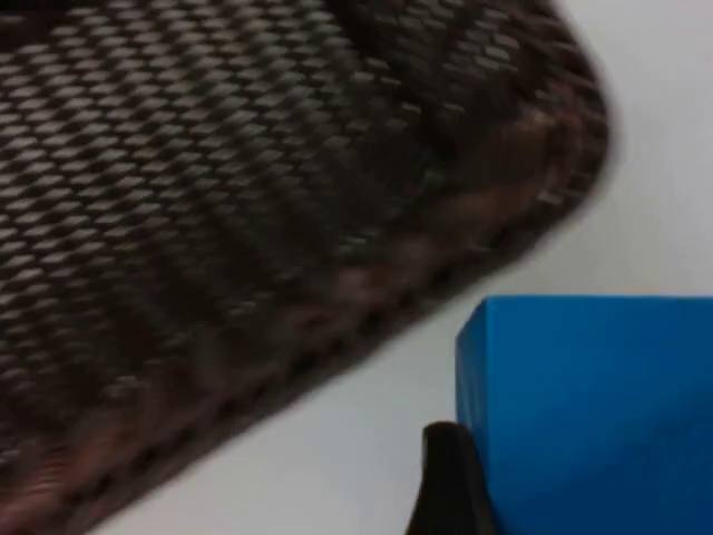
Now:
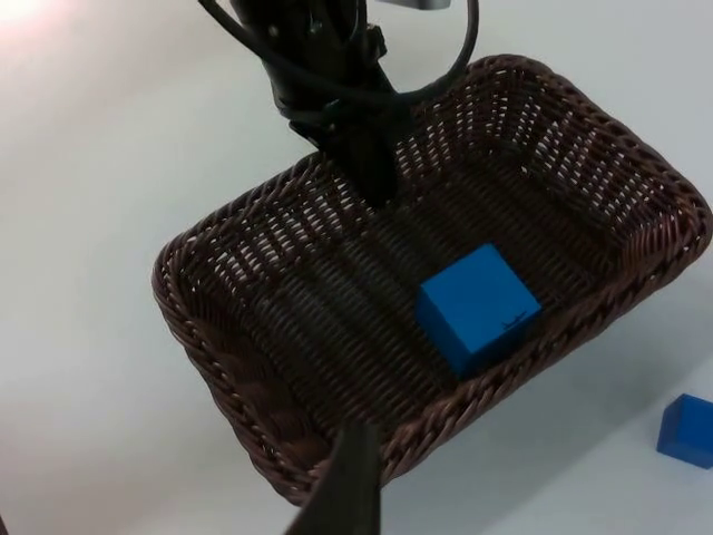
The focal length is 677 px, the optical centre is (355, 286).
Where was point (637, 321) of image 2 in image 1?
hidden
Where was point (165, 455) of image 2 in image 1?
out of view
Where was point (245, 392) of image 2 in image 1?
out of view
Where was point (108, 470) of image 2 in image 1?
out of view
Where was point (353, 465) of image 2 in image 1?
on the gripper
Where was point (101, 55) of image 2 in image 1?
out of view
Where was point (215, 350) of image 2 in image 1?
out of view
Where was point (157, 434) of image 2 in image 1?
out of view
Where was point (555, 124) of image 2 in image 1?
out of view
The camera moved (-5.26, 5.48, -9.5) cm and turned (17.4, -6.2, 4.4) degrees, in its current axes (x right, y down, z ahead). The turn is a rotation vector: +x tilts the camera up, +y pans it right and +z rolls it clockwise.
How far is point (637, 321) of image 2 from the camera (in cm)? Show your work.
In image 1: hidden, so can't triangulate
Estimated depth ≈ 43.7 cm
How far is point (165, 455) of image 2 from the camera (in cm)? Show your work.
In image 1: out of view, so can't triangulate
Estimated depth ≈ 41.4 cm
